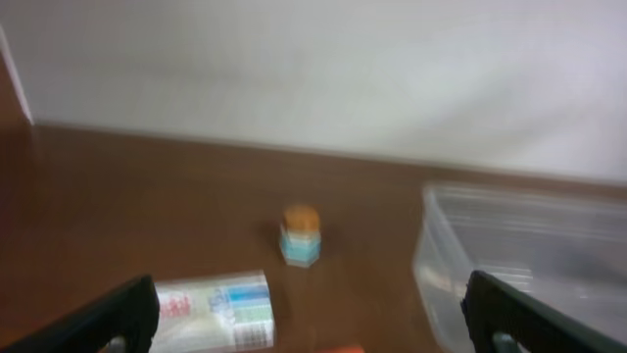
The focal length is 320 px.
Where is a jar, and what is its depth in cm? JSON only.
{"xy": [300, 235], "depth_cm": 33.8}
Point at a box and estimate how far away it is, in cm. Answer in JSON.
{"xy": [216, 312], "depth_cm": 26.3}
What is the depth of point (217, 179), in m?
0.513
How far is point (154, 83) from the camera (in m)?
0.592
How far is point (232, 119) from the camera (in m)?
0.618
